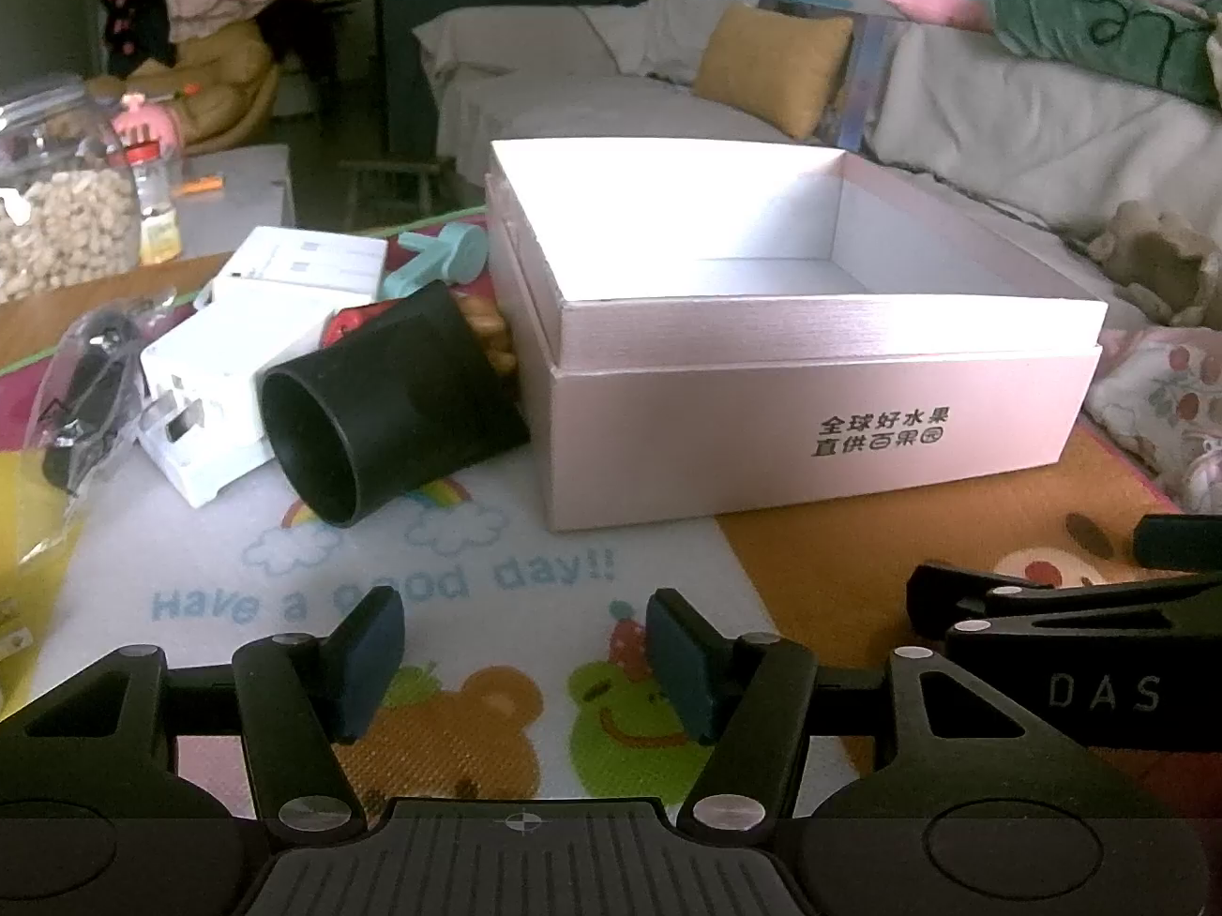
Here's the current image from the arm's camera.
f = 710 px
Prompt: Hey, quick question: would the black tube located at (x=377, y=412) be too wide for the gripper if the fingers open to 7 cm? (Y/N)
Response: N

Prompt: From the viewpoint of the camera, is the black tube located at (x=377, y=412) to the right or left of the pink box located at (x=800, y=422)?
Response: left

